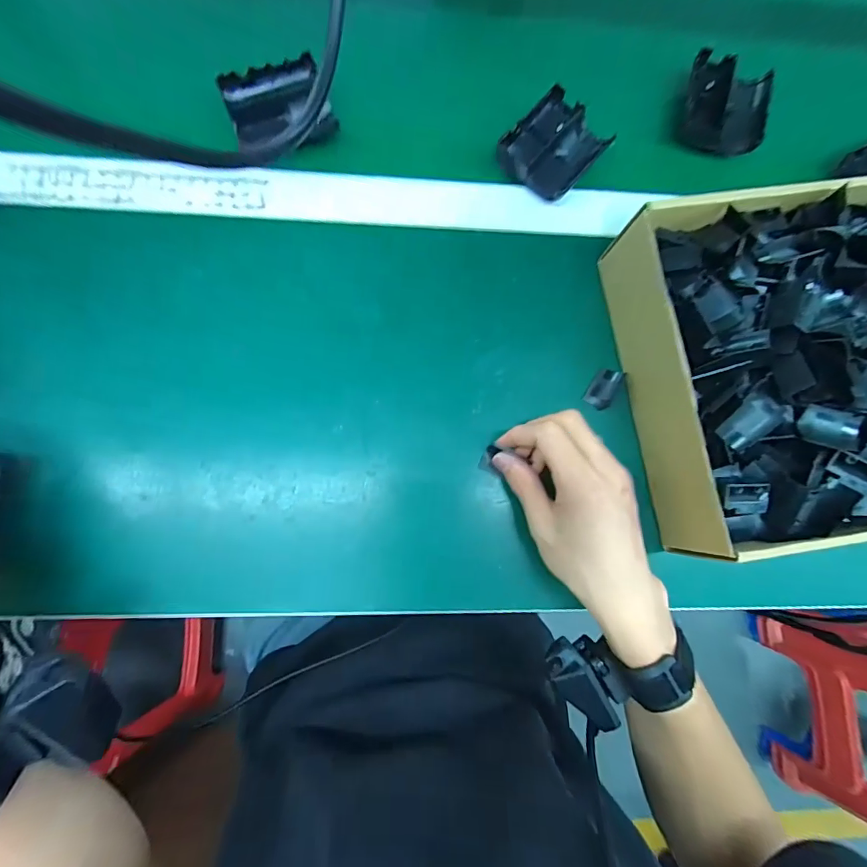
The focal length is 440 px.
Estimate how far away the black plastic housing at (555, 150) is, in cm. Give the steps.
Edge pixels: (584, 106), (512, 179)
Actual span ≈ 8.5 cm
Span in the image = √((584 − 512)² + (179 − 106)²) = 103 px
Depth = focal length × actual span ÷ span in the image = 440 × 8.5 ÷ 103 = 36.3 cm
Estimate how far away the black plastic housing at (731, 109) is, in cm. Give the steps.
Edge pixels: (736, 55), (710, 155)
Actual span ≈ 8.8 cm
Span in the image = √((736 − 710)² + (155 − 55)²) = 103 px
Depth = focal length × actual span ÷ span in the image = 440 × 8.8 ÷ 103 = 37.6 cm
